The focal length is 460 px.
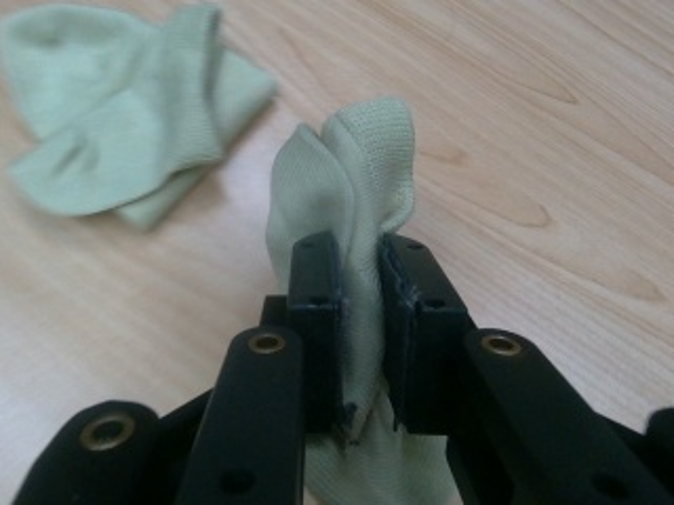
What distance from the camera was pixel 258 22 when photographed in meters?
0.202

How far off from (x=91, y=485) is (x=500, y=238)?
0.539ft

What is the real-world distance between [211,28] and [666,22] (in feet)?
0.755

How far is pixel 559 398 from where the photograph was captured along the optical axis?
0.203ft

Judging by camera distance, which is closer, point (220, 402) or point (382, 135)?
point (220, 402)

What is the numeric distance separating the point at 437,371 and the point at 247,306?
9.2cm

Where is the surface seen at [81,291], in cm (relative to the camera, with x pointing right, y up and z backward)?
(-8.7, -1.3, -15.0)

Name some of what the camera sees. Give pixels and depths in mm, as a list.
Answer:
- pale green sock [361,179]: 103 mm

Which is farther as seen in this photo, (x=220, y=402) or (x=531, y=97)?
(x=531, y=97)

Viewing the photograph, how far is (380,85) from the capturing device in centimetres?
20.0

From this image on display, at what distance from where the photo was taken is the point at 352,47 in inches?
8.07

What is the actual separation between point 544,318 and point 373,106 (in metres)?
0.110

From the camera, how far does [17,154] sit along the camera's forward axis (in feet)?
0.533

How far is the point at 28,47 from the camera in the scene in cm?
16.9

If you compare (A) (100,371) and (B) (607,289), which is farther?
(B) (607,289)

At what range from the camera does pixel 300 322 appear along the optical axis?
0.077 meters

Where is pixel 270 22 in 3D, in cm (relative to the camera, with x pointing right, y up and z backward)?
(-3.0, 10.3, -20.3)

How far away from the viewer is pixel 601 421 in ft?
0.189
